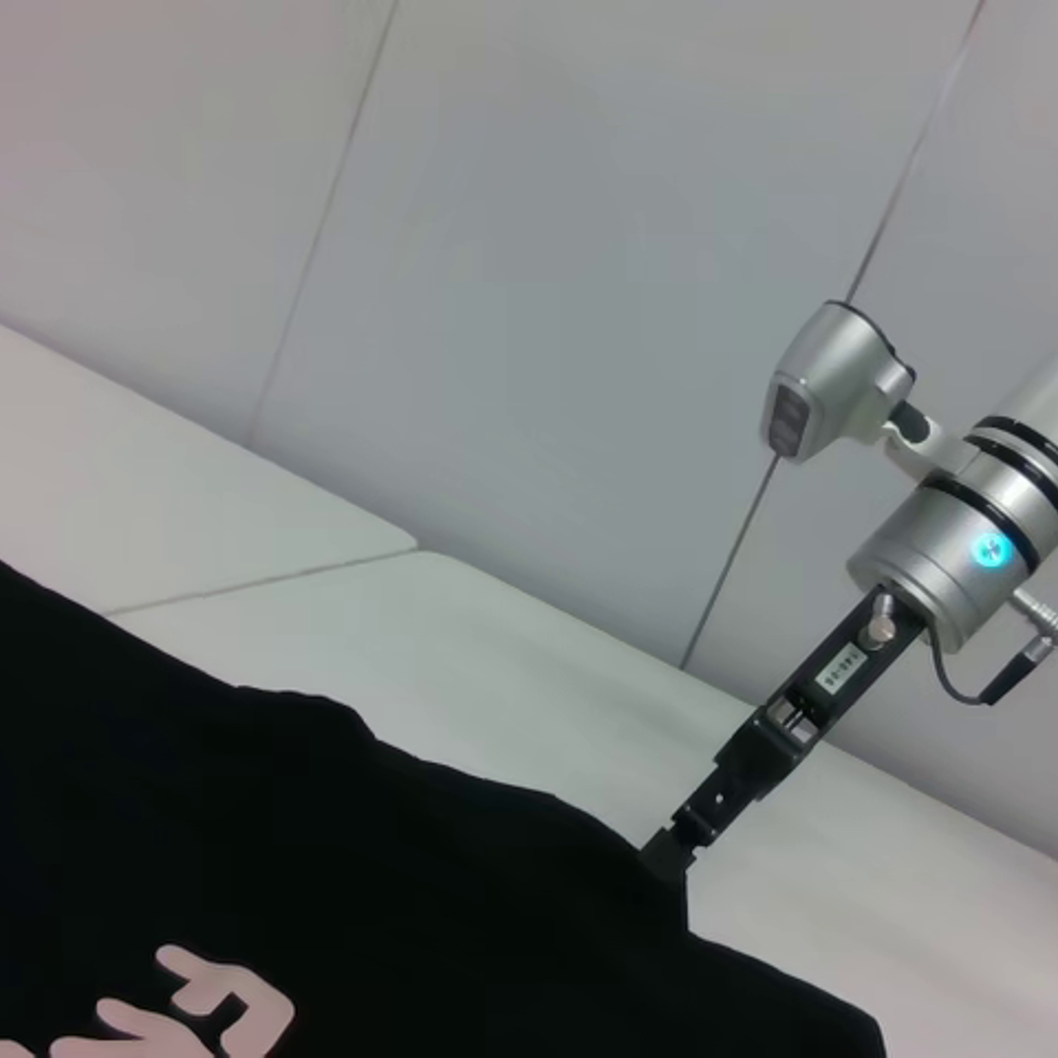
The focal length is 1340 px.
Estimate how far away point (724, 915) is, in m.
0.567
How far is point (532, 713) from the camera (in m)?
0.707
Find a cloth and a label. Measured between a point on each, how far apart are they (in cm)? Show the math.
Cloth: at (71, 847), depth ≈ 43.5 cm
Label: at (849, 660), depth ≈ 52.0 cm
Offset across the image ≈ 28.0 cm
Depth offset = 52.0 - 43.5 = 8.5 cm
Straight-line distance = sqrt(offset across the image^2 + depth offset^2) = sqrt(28.0^2 + 8.5^2) = 29.3 cm
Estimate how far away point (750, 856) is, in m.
0.634
